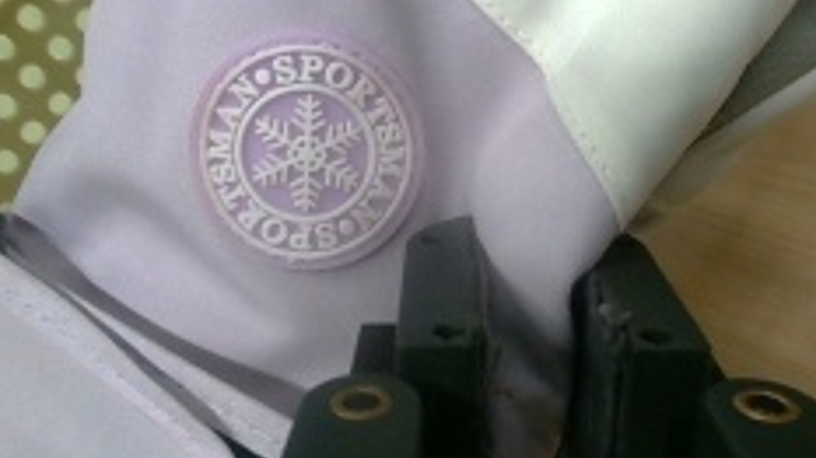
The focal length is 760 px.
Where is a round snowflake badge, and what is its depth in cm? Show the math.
Position in the image: (306, 152)
Endpoints: (259, 55), (359, 255)
Apparent size = sqrt((359 - 259)^2 + (255 - 55)^2) = 224 px
Real size ≈ 2.7 cm
Depth = focal length * real size / apparent size = 760 * 2.7 / 224 = 9.2 cm
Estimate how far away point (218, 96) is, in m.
0.091
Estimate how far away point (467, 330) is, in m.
0.077
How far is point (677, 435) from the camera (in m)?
0.078
